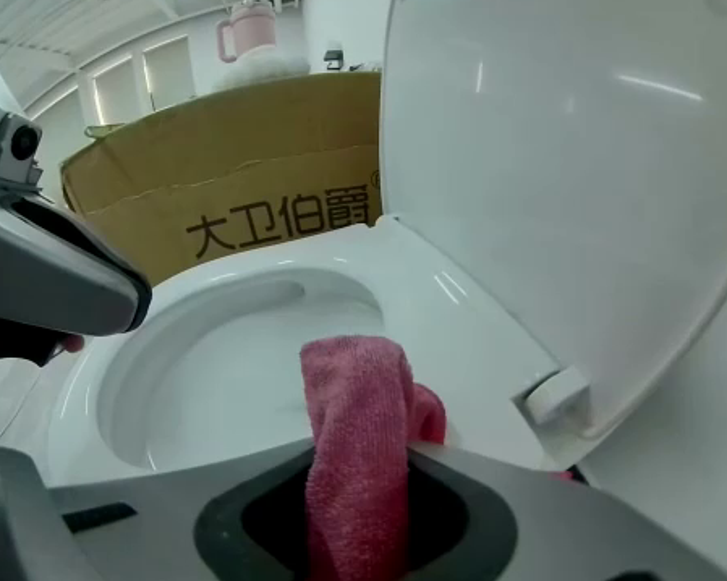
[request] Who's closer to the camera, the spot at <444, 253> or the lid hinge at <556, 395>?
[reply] the lid hinge at <556, 395>
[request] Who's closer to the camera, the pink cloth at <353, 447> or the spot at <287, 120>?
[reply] the pink cloth at <353, 447>
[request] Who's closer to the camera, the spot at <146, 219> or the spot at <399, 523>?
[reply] the spot at <399, 523>
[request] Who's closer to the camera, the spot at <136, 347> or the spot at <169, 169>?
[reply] the spot at <136, 347>
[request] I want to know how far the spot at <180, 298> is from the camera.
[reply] 27.5 cm
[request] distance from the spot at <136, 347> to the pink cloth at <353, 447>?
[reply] 31.2 cm
